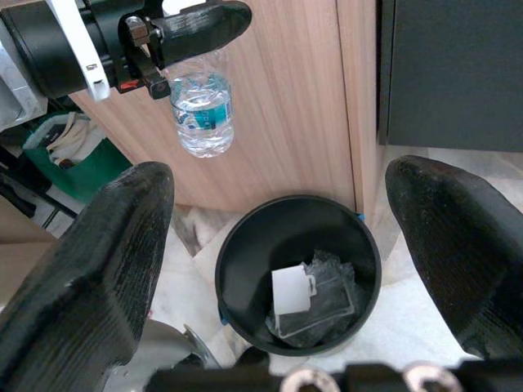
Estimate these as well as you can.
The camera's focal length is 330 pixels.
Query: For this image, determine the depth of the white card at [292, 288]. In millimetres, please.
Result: 667 millimetres
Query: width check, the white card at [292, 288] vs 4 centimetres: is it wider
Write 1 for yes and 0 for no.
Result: 1
